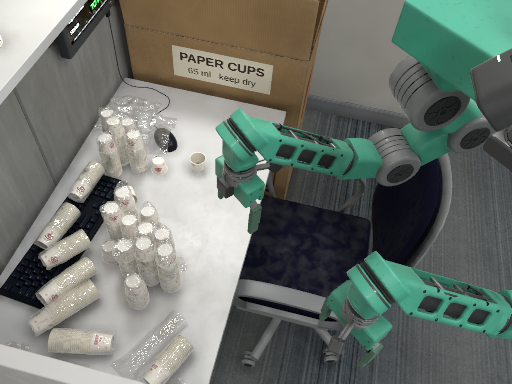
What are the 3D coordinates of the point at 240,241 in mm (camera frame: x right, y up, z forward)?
(-45, -145, 1397)

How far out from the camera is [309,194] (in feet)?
8.09

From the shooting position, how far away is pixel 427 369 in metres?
1.96

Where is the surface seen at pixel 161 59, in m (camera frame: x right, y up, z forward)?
(-0.339, 0.475, 1.716)

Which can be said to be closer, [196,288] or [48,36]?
[48,36]

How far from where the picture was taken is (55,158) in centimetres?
144.2

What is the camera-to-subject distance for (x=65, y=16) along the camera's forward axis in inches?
34.01

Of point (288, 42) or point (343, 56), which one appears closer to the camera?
point (288, 42)

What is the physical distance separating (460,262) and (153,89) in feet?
5.29

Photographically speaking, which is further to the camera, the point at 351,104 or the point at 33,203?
the point at 351,104

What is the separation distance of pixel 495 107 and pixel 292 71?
46.10 inches

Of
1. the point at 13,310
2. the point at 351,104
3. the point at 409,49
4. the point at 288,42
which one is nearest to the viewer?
the point at 409,49

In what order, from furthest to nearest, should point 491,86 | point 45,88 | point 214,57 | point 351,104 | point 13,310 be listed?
point 351,104
point 214,57
point 45,88
point 13,310
point 491,86

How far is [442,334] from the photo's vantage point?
6.742 ft

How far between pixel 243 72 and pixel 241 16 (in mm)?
223

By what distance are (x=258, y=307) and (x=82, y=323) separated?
59.1cm

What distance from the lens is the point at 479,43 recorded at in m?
0.70

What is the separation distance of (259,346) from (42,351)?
0.90 meters

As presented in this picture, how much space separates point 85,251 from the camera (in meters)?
1.34

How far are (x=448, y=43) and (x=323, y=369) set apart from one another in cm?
152.7

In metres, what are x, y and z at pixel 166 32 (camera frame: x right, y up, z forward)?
(-0.303, 0.540, 1.619)

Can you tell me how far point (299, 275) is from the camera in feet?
5.38

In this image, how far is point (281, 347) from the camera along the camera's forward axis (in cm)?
197.5
